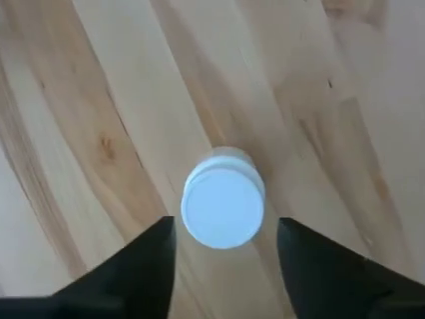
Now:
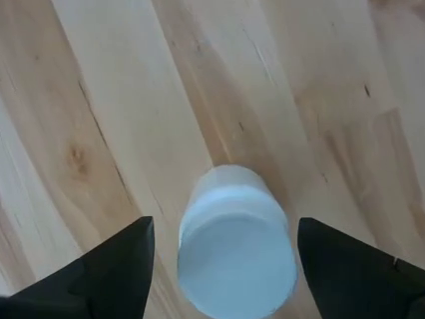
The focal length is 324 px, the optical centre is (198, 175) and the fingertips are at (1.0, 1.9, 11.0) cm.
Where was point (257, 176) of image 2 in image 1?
[246, 154]
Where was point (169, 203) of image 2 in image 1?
[177, 179]
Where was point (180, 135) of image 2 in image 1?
[184, 125]
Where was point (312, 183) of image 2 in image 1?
[290, 159]
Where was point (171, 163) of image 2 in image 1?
[178, 147]
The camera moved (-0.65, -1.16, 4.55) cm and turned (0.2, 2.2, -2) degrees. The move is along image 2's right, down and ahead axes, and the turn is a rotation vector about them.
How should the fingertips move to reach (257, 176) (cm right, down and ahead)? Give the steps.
Same point in image 1: (246, 154)
Lens distortion: small
Corrected for the turn = (246, 154) rotated by (-0.2, -2.2, 2) degrees = (234, 157)
Disparity in x = 234 - 257 = -23 px
Pixels from centre = 234 - 198 = 36 px
Depth = (focal length · move right - pixels from centre · move ahead) / disparity = (324 · (-0.65) - 36 · 4.55) / (-23) = (-210.6 - 163.8) / (-23) = -374.4 / (-23) = 16.3 cm
Right of the camera = (x - centre x) · depth / focal length = (257 - 198) · 16.3 / 324 = 3.0 cm
Down from the camera = (y - centre y) · depth / focal length = (176 - 175) · 16.3 / 324 = 0.1 cm
From the fingertips = (right, down, depth) - fingertips = (3.0, 0.1, 16.3) - (1.0, 1.9, 11.0) = (2.0, -1.8, 5.3) cm
Between the fingers? no
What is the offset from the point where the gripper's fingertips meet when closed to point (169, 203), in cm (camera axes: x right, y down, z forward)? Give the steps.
Same point in image 1: (177, 179)
Lens distortion: small
Corrected for the turn = (177, 179) rotated by (-0.2, -2.2, 2) degrees = (164, 179)
Disparity in y = 179 - 203 = -24 px
Pixels from centre = 179 - 175 = 4 px
Depth = (focal length · move down - pixels from centre · move ahead) / disparity = (324 · (-1.16) - 4 · 4.55) / (-24) = (-375.84 - 18.2) / (-24) = -394.04 / (-24) = 16.4 cm
Right of the camera = (x - centre x) · depth / focal length = (169 - 198) · 16.4 / 324 = -1.5 cm
Down from the camera = (y - centre y) · depth / focal length = (203 - 175) · 16.4 / 324 = 1.4 cm
From the fingertips = (right, down, depth) - fingertips = (-1.5, 1.4, 16.4) - (1.0, 1.9, 11.0) = (-2.5, -0.5, 5.4) cm
Between the fingers? no
